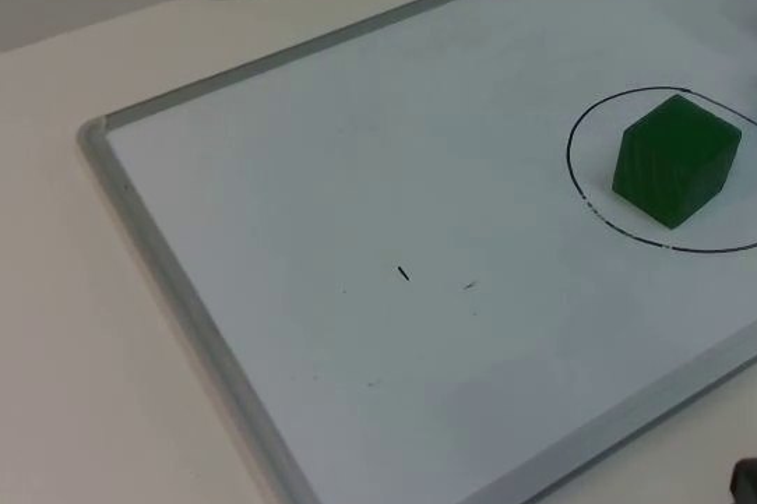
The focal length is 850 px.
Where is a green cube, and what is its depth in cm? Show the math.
Pixel: (678, 152)
Endpoints: (644, 211), (703, 110)
Span in the image = sqrt((703 - 644)**2 + (211 - 110)**2) = 117 px
Actual span ~ 6.7 cm
Depth = focal length * actual span / span in the image = 850 * 6.7 / 117 = 48.7 cm
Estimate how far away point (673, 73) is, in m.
0.613
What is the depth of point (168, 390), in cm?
45.0
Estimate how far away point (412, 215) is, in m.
0.527
